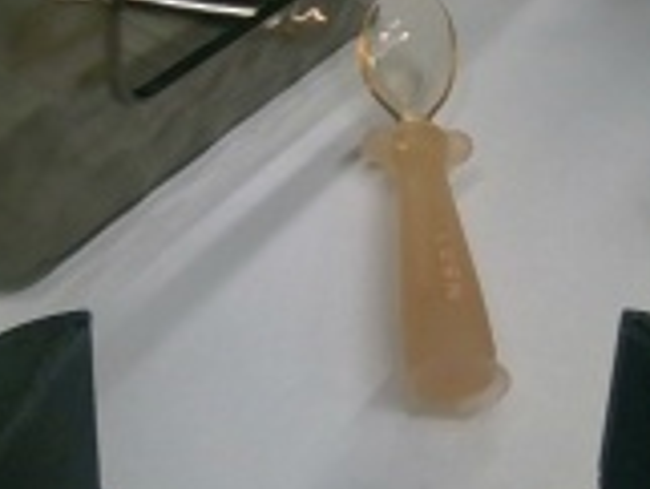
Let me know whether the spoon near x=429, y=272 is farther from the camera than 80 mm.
Yes.
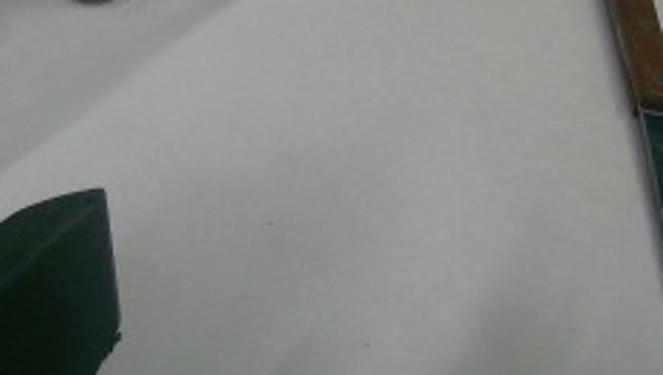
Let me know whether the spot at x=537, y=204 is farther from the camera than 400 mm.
No.
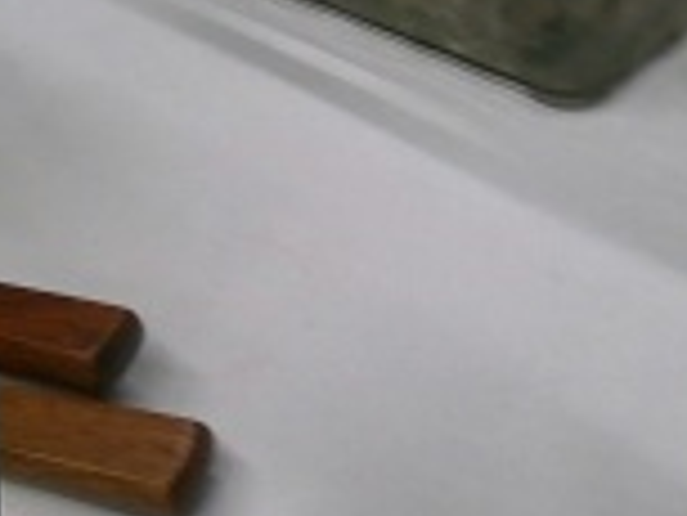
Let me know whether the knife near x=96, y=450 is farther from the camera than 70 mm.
Yes.
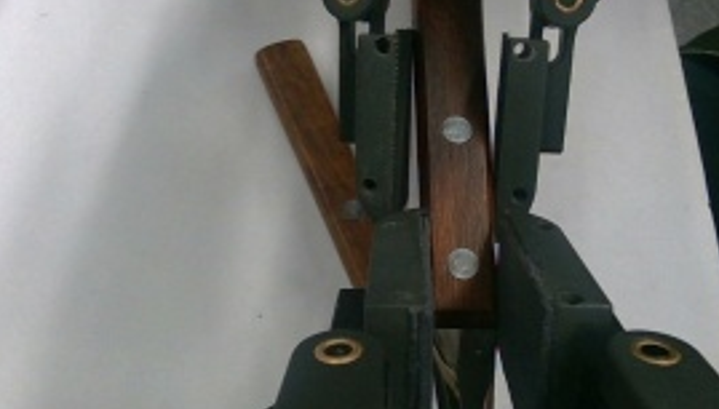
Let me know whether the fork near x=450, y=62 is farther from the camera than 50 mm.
Yes.
